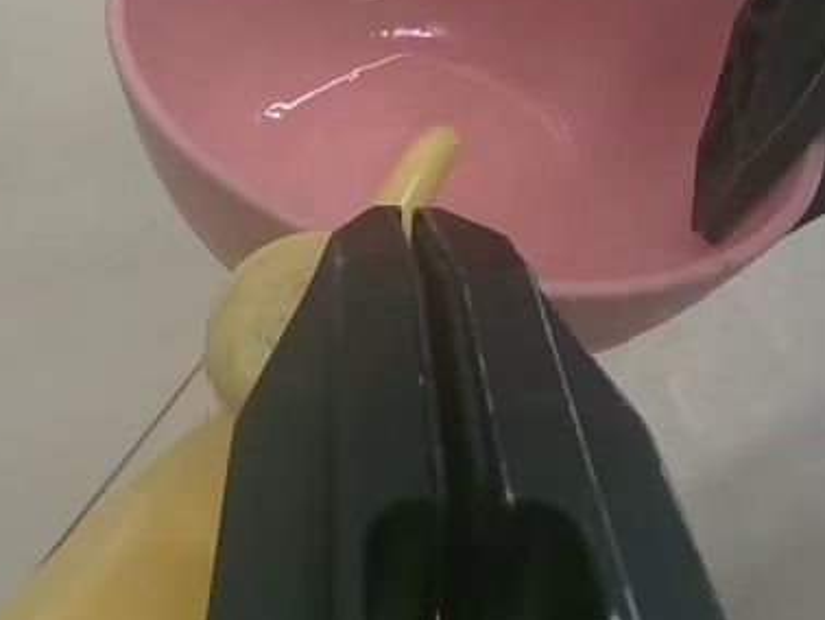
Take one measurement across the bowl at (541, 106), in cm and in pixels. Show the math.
Real size ≈ 13.1 cm
Opposite edges: (108, 6), (818, 171)
Size in pixels = √((818 − 108)² + (171 − 6)²) = 729 px
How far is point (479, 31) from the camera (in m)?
0.225
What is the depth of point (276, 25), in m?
0.209
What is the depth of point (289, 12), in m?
0.211
